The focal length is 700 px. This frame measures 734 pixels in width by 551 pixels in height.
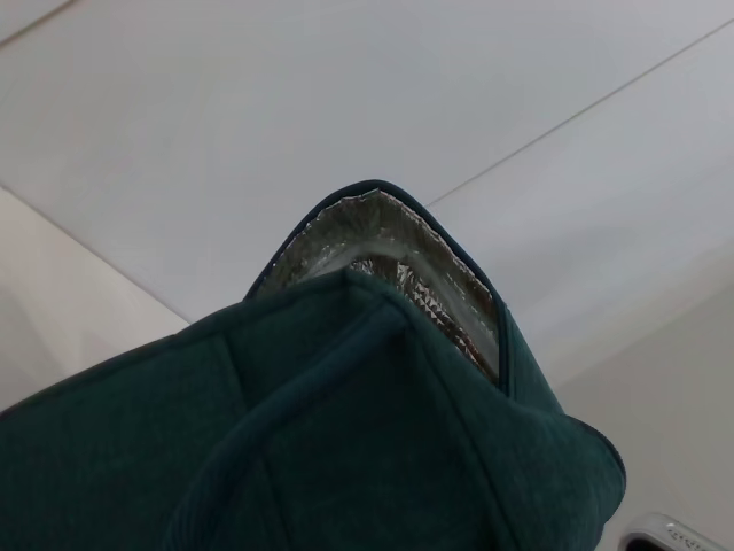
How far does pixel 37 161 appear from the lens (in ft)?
1.436

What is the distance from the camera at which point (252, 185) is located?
0.546 meters

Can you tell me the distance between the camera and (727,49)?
73.1 cm

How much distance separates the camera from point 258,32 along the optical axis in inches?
17.14

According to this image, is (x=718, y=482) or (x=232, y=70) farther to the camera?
(x=718, y=482)

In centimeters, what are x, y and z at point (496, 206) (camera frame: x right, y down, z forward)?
(14.8, -7.9, 75.8)

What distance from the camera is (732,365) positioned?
1.595m

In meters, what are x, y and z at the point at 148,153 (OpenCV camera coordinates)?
(-0.141, -0.084, 0.472)

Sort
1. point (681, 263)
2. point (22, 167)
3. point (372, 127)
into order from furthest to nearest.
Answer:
point (681, 263)
point (372, 127)
point (22, 167)

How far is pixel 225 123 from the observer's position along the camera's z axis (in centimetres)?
48.1

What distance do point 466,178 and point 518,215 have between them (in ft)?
0.474

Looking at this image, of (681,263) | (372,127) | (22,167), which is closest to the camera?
(22,167)

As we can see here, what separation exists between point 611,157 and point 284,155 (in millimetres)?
434

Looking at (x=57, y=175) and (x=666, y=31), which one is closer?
(x=57, y=175)

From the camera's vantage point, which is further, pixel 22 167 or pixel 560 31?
pixel 560 31

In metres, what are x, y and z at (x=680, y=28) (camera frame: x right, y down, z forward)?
(0.299, -0.233, 0.656)

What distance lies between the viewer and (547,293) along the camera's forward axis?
3.491 feet

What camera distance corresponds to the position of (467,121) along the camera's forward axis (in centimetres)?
61.0

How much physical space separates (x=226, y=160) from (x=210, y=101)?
0.190ft

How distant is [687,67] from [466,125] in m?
0.274

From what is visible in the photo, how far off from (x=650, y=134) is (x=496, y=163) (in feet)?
0.759

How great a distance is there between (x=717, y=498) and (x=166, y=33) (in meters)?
1.524

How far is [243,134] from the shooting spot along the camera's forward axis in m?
0.498
